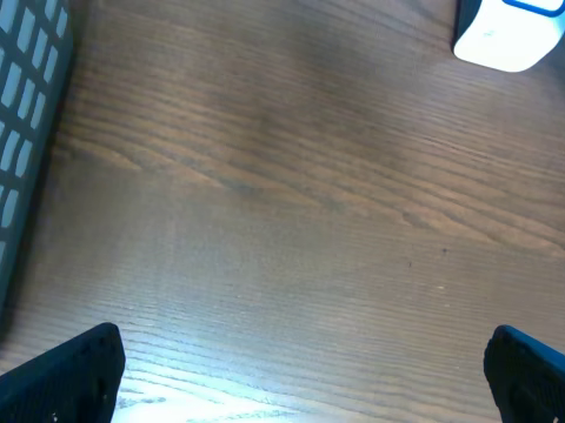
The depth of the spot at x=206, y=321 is 13.1 in.
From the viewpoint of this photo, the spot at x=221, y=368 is 13.0 in away.
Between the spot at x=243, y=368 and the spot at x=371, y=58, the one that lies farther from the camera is the spot at x=371, y=58.
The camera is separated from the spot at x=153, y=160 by 13.5 in.
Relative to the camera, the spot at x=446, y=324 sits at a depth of 14.1 in.
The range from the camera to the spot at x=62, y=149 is 13.2 in.
